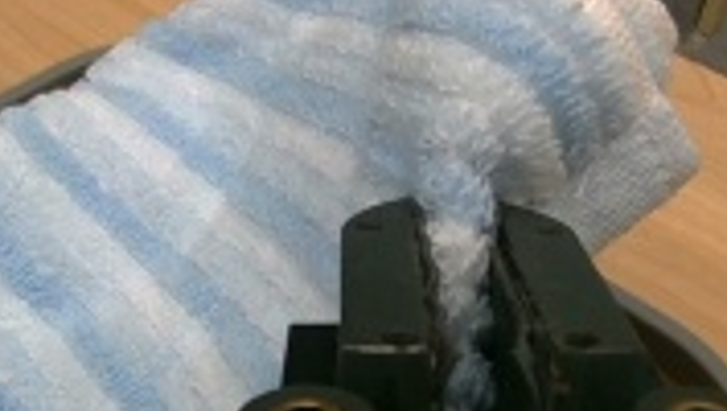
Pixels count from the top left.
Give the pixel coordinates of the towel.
(466, 199)
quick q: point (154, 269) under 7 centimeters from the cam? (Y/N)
N.
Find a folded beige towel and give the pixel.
I can't see the folded beige towel here.
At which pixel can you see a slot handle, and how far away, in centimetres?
I don't see any slot handle in this image.
